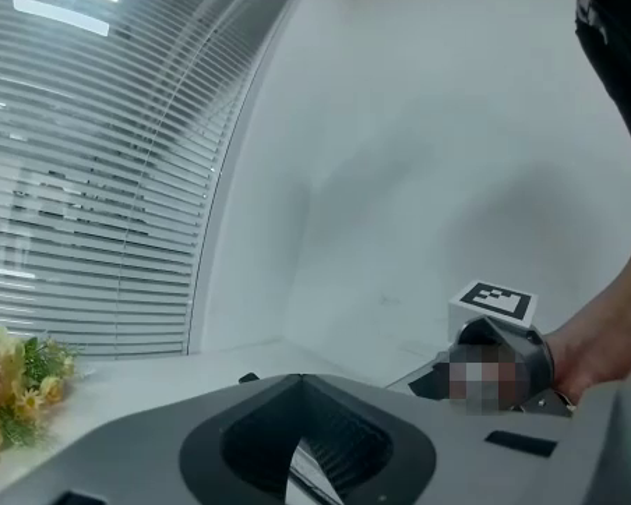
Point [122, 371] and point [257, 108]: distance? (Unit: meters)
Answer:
0.674 m
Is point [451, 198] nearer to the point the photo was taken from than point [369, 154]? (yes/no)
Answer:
yes
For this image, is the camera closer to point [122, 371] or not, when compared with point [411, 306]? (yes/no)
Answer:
yes
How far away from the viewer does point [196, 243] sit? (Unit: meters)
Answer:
0.430 m
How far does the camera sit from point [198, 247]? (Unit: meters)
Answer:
0.434 m
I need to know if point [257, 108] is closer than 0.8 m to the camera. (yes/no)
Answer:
yes
